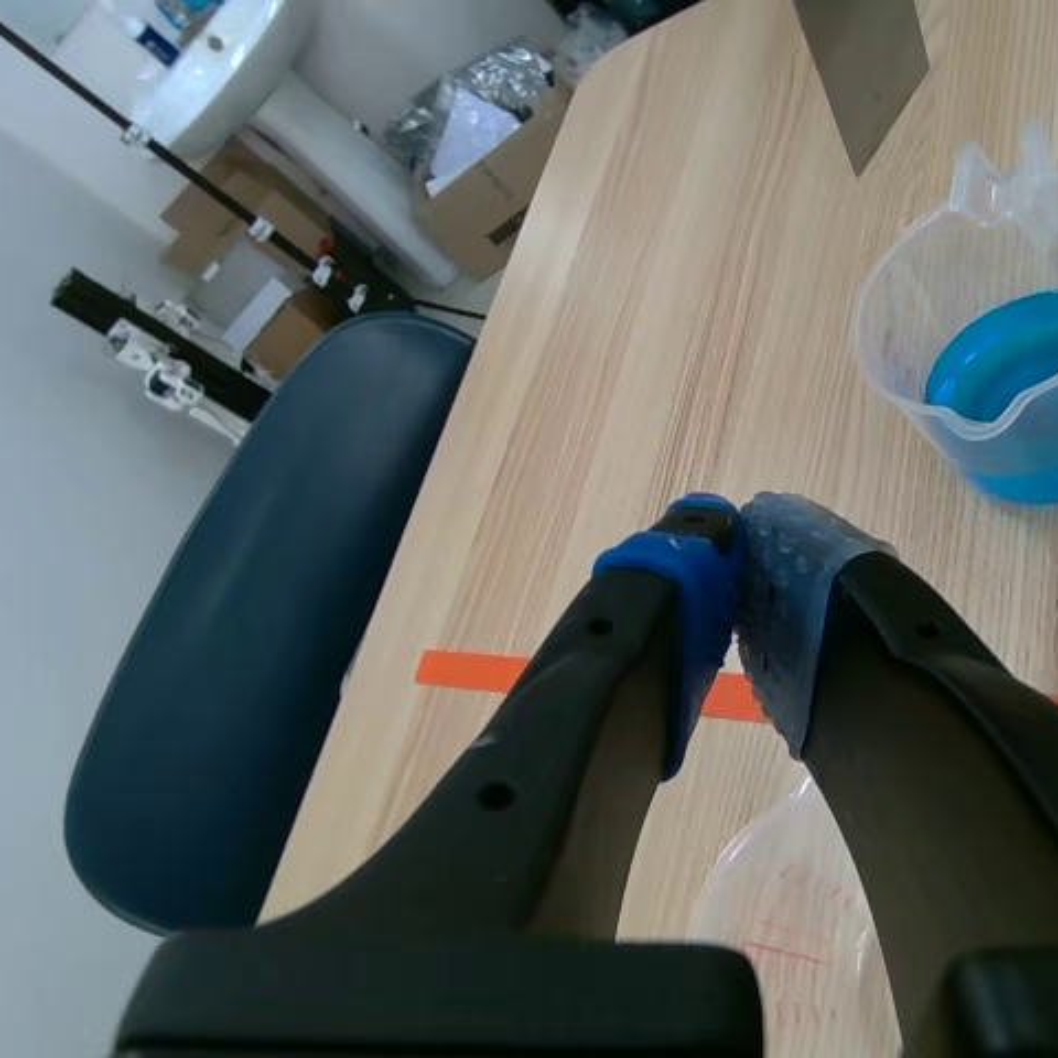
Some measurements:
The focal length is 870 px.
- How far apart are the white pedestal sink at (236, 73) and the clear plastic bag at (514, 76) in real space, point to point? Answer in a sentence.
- The actual distance between the white pedestal sink at (236, 73) and the clear plastic bag at (514, 76) is close to 0.622 m.
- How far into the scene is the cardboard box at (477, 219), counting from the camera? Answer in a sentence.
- Along the camera's viewing axis, the cardboard box at (477, 219) is 2.158 m out.
